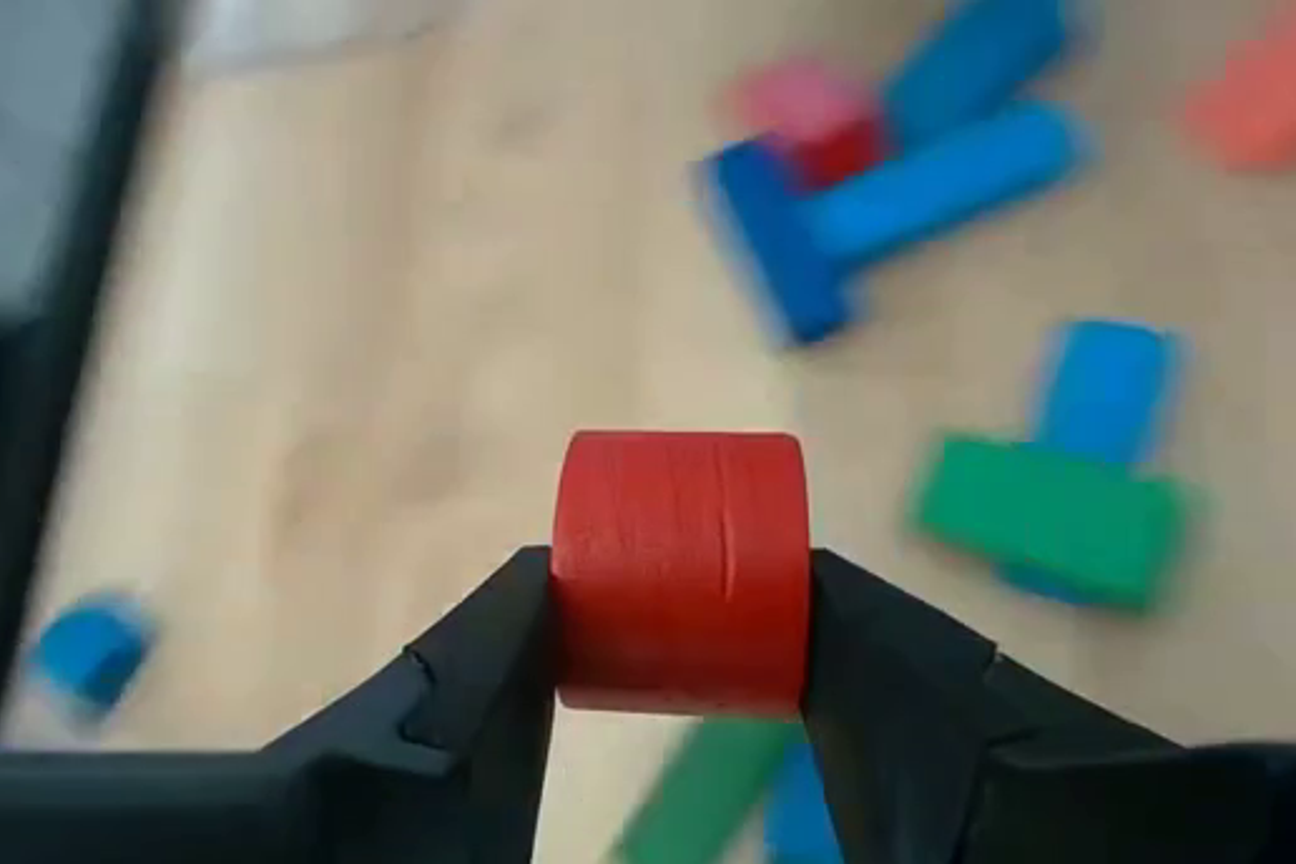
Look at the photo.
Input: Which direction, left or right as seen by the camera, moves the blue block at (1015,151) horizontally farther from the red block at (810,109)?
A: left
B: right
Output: B
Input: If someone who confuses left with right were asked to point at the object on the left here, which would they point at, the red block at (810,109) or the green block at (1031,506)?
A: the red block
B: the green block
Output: B
